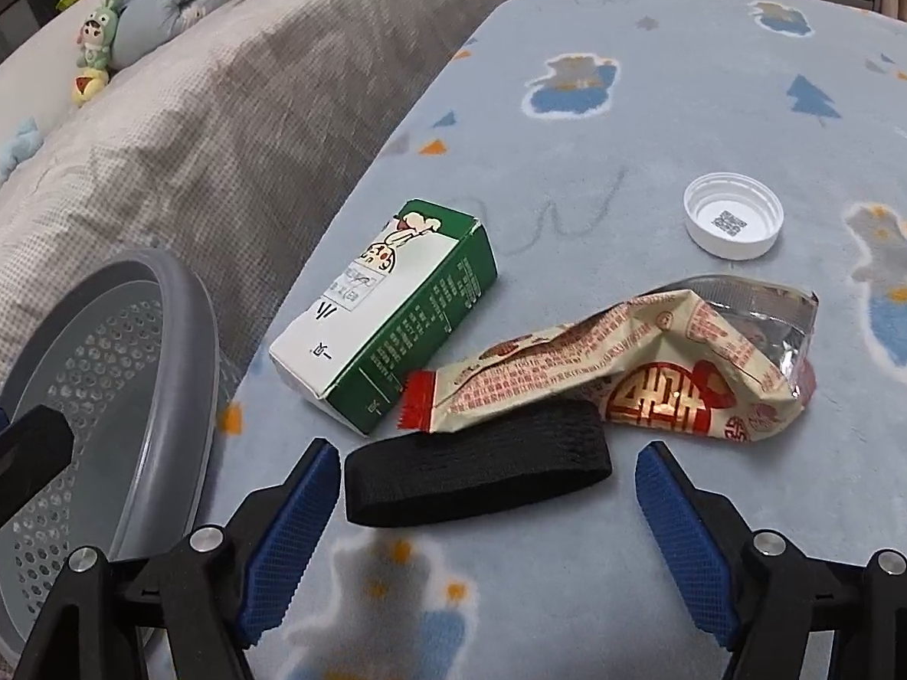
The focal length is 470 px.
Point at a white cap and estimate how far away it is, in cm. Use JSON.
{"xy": [734, 215], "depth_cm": 16.7}
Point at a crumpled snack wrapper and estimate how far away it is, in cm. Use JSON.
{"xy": [649, 374], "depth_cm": 12.7}
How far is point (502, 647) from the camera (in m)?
0.104
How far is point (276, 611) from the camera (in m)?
0.070
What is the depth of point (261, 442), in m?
0.159
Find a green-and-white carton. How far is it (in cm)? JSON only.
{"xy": [385, 313], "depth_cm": 14.2}
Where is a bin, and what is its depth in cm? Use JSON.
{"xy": [182, 348], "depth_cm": 16.1}
